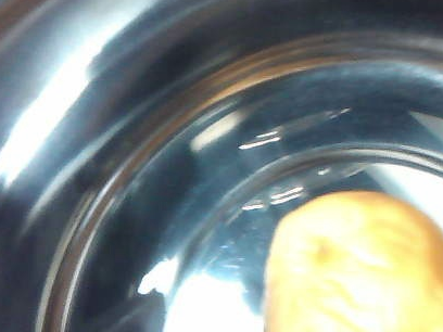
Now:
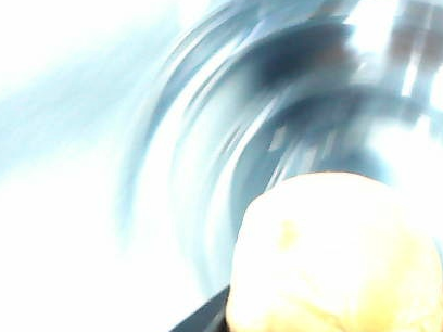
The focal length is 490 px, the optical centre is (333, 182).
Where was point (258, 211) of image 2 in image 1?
moved
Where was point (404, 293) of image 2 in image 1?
moved
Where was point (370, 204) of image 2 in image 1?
moved
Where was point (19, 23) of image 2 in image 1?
out of view
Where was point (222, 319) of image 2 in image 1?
on the gripper
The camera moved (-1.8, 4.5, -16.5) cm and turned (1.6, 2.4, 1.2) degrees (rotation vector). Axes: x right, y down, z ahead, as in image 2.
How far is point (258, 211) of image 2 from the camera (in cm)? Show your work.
Same point in image 1: it moved, so can't triangulate
Depth ≈ 11.5 cm
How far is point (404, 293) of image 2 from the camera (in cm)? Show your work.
Same point in image 1: it moved, so can't triangulate
Depth ≈ 9.7 cm
